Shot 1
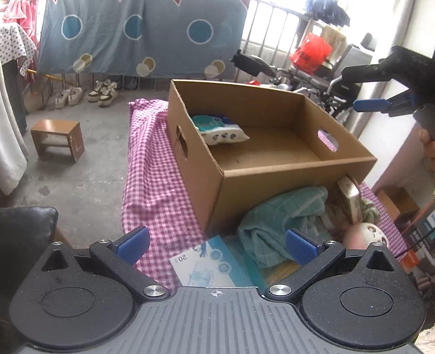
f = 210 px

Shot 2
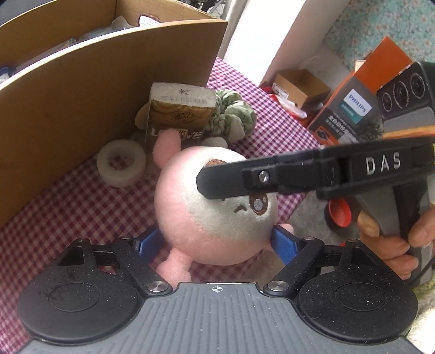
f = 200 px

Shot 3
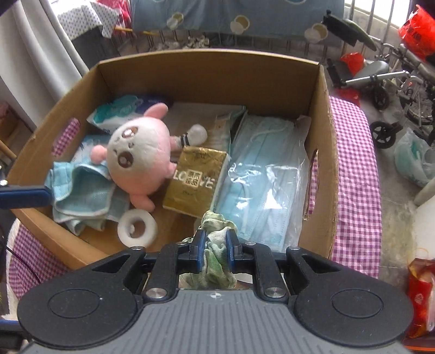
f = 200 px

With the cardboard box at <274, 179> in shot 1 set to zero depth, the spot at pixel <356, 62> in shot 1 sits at ninety-seven centimetres.
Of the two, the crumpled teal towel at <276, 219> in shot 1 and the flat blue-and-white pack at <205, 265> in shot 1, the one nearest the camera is the flat blue-and-white pack.
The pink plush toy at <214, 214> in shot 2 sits eleven centimetres from the camera.
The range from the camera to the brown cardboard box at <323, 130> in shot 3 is sixteen centimetres.
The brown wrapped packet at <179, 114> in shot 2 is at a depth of fifteen centimetres.
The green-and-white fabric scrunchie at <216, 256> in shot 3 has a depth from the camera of fourteen centimetres.
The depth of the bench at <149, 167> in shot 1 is thirty-four centimetres.
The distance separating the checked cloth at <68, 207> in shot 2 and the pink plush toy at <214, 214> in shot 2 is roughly thirteen centimetres.
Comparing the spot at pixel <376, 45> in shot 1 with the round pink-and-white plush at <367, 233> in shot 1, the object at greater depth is the spot at pixel <376, 45> in shot 1.
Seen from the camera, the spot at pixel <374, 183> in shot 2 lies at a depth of six centimetres.
